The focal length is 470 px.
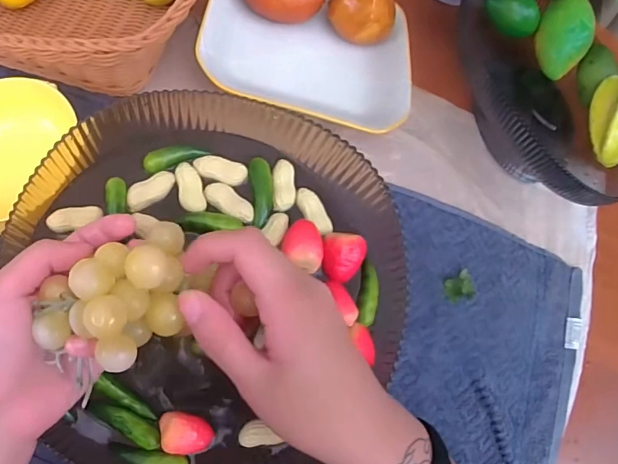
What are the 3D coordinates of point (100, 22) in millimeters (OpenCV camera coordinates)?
(-193, -212, 402)

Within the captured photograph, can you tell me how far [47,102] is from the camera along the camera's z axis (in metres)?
0.32

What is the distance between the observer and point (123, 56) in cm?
31.7

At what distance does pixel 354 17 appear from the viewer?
1.397 ft

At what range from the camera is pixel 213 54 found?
1.293ft

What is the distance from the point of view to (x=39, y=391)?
0.665 feet

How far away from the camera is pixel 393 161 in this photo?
0.44m

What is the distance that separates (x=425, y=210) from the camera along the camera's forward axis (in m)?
0.43

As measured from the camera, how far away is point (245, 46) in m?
0.42

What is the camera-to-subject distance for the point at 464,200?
1.457ft
